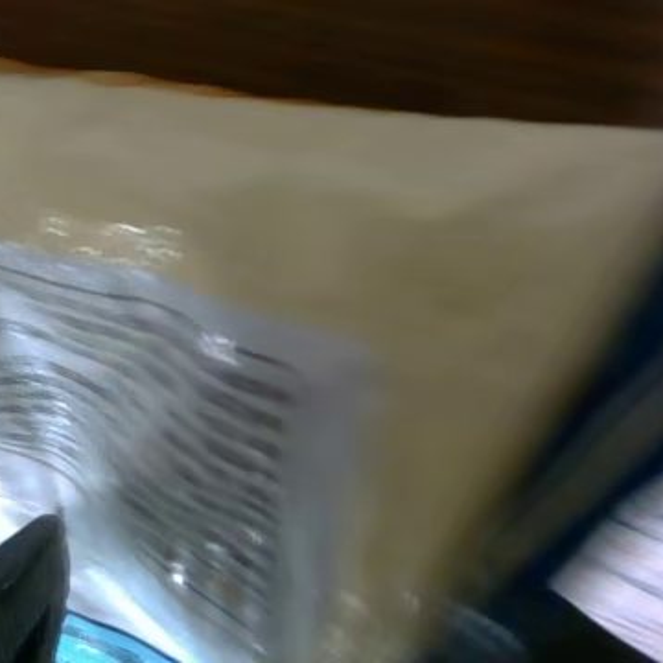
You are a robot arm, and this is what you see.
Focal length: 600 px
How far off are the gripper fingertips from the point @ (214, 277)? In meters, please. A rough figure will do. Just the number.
0.04

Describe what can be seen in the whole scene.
The photo is blurry and mostly filled by a tan, paper-like surface with a shiny plastic area at the lower left that has rows of dark wavy lines. A dark brown band runs across the top, and a dark blue shape is on the right. A black tip and a bit of light blue show at the lower left.

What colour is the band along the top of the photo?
Dark brown

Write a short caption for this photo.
A blurry close-up of a tan surface with a shiny, see-through plastic area showing dark wavy lines.

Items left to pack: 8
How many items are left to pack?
8 items

